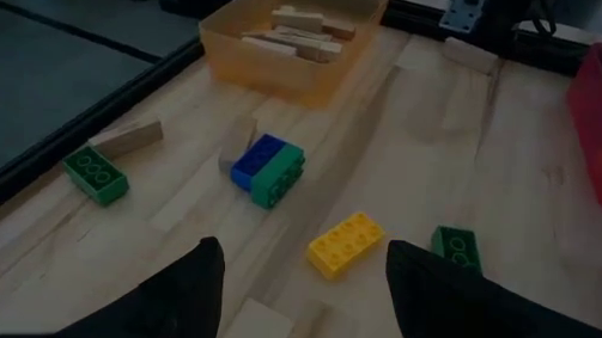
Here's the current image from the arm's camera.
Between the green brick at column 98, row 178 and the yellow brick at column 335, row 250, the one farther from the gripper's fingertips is the green brick.
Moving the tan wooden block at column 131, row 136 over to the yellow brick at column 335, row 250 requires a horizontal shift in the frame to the right.
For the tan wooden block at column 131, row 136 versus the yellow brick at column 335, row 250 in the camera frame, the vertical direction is up.
